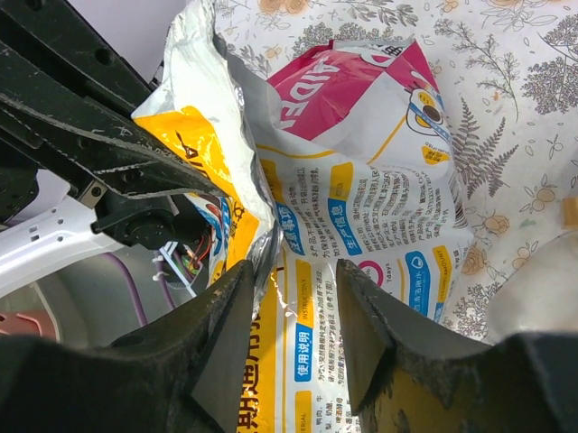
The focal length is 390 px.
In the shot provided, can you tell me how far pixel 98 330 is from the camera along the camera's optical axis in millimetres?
632

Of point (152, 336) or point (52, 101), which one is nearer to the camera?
point (152, 336)

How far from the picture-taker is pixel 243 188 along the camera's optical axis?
0.474 feet

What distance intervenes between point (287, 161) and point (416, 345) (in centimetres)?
11.4

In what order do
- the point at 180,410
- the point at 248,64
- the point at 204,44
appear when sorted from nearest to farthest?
1. the point at 180,410
2. the point at 204,44
3. the point at 248,64

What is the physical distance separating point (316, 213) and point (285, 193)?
0.064 ft

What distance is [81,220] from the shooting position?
1.321 ft

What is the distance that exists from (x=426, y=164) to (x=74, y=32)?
0.613 feet

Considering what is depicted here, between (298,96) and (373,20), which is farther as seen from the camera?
(373,20)

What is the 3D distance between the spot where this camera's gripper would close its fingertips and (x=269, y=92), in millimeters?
72

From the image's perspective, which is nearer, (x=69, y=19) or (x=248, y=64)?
(x=69, y=19)

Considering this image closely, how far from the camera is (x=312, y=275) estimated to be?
0.201 meters

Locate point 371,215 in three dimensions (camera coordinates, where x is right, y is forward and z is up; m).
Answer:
(0.042, 0.199, 0.001)

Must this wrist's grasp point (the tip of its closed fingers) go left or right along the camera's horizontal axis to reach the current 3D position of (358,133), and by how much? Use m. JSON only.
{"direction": "right", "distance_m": 0.034}

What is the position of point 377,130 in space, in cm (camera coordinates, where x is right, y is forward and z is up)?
(4.9, 21.5, 4.7)

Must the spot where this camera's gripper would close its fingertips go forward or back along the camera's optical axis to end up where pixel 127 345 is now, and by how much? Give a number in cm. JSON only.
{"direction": "back", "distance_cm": 7.8}

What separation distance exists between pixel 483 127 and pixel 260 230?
0.942 ft

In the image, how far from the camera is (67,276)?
2.226 feet

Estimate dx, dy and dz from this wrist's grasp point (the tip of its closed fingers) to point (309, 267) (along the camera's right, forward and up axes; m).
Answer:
(0.008, 0.050, -0.006)

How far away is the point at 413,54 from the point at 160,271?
0.436 meters

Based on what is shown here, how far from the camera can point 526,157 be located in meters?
0.331

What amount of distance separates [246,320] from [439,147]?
16.2 cm

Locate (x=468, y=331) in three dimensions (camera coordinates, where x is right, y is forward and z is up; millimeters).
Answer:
(159, 341, -102)

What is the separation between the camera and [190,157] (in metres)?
0.166

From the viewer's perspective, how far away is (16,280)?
0.415m

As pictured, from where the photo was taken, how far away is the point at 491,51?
0.357 m

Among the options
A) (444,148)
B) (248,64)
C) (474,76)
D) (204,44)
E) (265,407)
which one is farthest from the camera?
(248,64)
